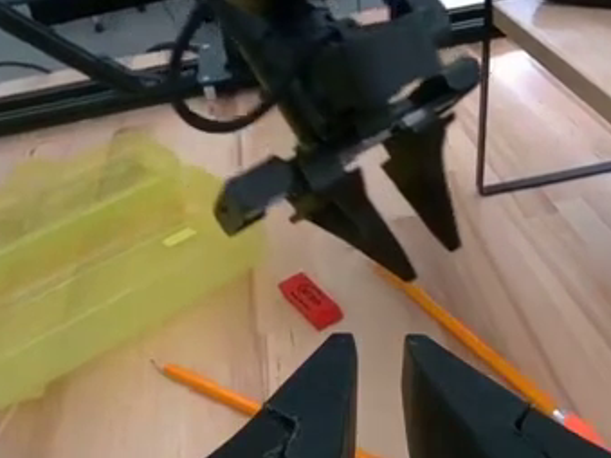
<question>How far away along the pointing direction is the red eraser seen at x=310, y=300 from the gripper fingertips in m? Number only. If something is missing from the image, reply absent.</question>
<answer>0.256</answer>
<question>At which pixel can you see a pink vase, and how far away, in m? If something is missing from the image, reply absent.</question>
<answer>absent</answer>
